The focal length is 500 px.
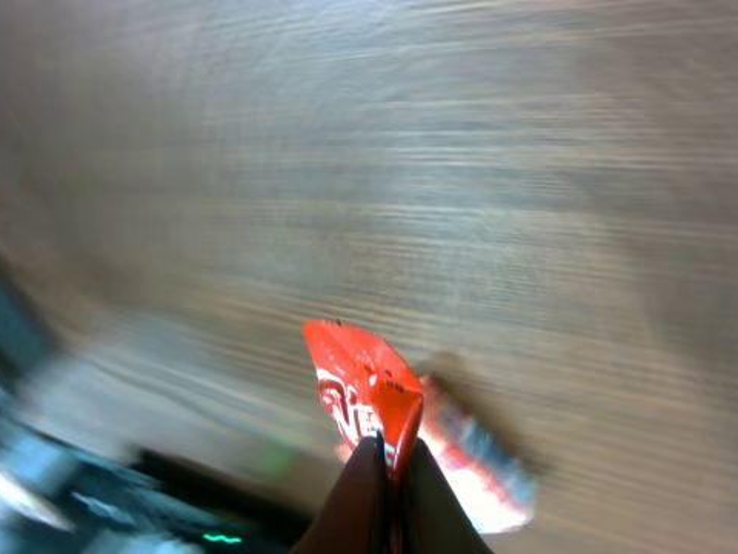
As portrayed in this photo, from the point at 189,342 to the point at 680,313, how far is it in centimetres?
24.5

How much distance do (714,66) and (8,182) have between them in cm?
31.8

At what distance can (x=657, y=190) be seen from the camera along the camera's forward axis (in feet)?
0.408

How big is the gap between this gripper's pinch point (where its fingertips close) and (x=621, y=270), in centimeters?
9.1

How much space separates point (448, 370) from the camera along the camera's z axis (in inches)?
7.98

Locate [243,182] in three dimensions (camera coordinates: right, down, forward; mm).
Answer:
(-47, -36, 192)

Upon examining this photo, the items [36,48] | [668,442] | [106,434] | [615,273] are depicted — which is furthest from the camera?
[106,434]

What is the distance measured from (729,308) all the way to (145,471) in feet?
1.588

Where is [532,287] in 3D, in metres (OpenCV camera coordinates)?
(0.053, 0.003, 0.160)

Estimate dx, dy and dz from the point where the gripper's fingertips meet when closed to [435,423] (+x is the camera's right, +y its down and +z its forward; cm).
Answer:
(2.2, 2.4, 10.2)

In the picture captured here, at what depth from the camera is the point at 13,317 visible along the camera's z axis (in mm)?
372

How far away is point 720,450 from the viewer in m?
0.163

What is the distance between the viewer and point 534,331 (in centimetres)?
17.0

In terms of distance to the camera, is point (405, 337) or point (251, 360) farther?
point (251, 360)

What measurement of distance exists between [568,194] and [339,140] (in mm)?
73

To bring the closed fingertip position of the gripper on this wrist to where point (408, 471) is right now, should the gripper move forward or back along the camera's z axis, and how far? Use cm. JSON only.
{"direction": "back", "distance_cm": 1.9}

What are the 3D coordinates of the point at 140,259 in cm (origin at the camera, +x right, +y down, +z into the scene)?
(-11.7, -0.9, 26.1)

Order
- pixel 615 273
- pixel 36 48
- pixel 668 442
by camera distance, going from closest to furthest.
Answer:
pixel 615 273 < pixel 668 442 < pixel 36 48

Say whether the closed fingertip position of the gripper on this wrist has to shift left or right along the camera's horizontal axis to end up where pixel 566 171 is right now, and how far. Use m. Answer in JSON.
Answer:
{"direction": "right", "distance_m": 0.049}

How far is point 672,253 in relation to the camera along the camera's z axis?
0.132m

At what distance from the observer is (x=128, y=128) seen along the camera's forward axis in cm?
20.5

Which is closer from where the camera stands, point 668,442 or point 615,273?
point 615,273

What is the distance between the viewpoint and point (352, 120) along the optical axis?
154mm

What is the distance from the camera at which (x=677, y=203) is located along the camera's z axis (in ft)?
0.406

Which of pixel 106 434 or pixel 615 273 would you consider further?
pixel 106 434

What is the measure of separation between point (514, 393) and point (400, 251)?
73 millimetres

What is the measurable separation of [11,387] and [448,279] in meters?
0.361
